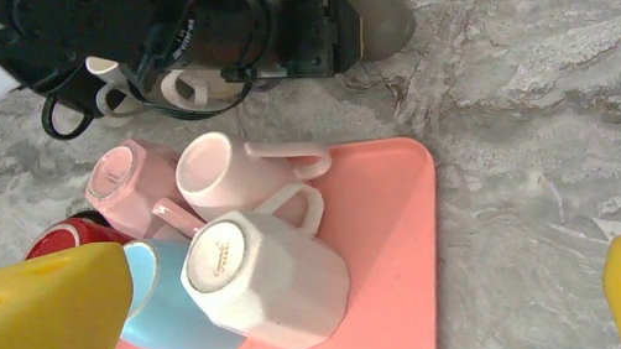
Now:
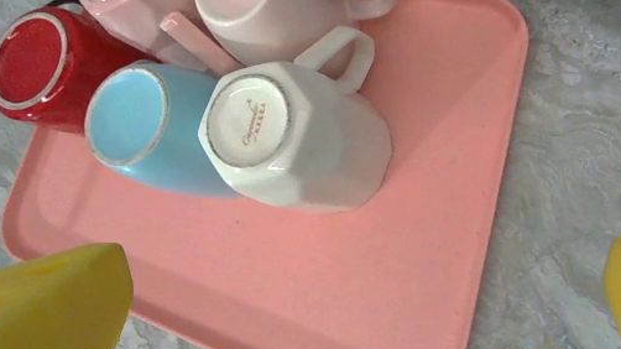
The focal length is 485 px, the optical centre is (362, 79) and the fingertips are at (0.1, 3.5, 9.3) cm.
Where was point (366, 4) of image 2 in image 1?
[311, 166]
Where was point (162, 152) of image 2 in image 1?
[157, 305]
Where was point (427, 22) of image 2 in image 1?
[360, 171]
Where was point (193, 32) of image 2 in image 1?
[179, 212]
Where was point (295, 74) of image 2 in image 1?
[250, 216]
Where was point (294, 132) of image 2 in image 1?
[249, 256]
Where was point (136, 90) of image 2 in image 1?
[134, 259]
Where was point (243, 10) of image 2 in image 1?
[210, 181]
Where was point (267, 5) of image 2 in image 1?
[228, 173]
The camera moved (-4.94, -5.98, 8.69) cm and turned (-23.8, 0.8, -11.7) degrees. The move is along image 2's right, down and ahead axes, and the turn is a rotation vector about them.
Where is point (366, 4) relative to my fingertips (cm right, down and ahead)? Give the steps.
Match in image 1: (311, 166)
Lens distortion: small
Without the rotation = (311, 166) rotated by (23.8, -0.8, 11.7) degrees = (307, -51)
Parallax in x = 307 − 366 = -59 px
Pixels from centre = 307 − 362 = -55 px
Depth = (focal length × move right − pixels from centre × move ahead) / parallax = (485 × (-4.94) − (-55) × 8.69) / (-59) = (-2395.9 − (-477.95)) / (-59) = -1917.95 / (-59) = 32.5 cm
Right of the camera = (x − centre x) × depth / focal length = (366 − 362) × 32.5 / 485 = 0.3 cm
Down from the camera = (y − centre y) × depth / focal length = (4 − 79) × 32.5 / 485 = -5.0 cm
From the fingertips = (right, down, depth) − fingertips = (0.3, -5.0, 32.5) − (0.1, 3.5, 9.3) = (0.2, -8.5, 23.2) cm
Between the fingers? no
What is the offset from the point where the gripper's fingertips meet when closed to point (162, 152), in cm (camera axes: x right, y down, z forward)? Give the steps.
Match in image 1: (157, 305)
Lens distortion: small
Without the rotation = (157, 305) rotated by (23.8, -0.8, 11.7) degrees = (147, 49)
Parallax in y = 49 − 152 = -103 px
Pixels from centre = 49 − 79 = -30 px
Depth = (focal length × move down − pixels from centre × move ahead) / parallax = (485 × (-5.98) − (-30) × 8.69) / (-103) = (-2900.3 − (-260.7)) / (-103) = -2639.6 / (-103) = 25.6 cm
Right of the camera = (x − centre x) × depth / focal length = (162 − 362) × 25.6 / 485 = -10.6 cm
Down from the camera = (y − centre y) × depth / focal length = (152 − 79) × 25.6 / 485 = 3.9 cm
From the fingertips = (right, down, depth) − fingertips = (-10.6, 3.9, 25.6) − (0.1, 3.5, 9.3) = (-10.7, 0.4, 16.3) cm
Between the fingers? no
